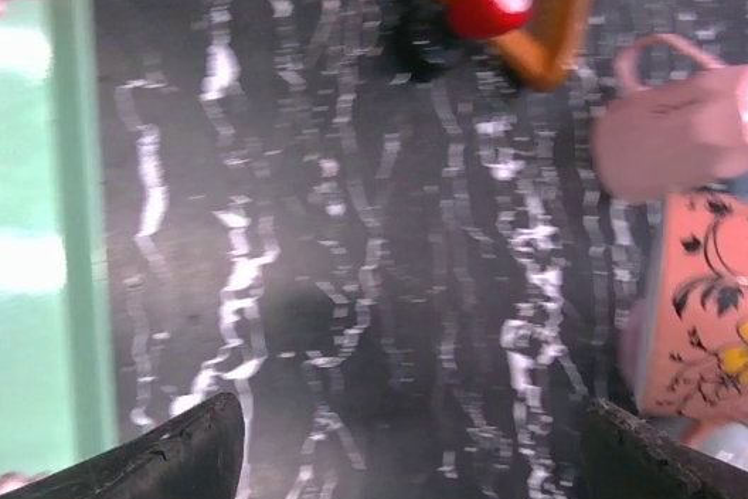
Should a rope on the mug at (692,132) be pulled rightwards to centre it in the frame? no
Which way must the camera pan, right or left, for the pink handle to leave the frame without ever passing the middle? left
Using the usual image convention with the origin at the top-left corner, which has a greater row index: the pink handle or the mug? the mug
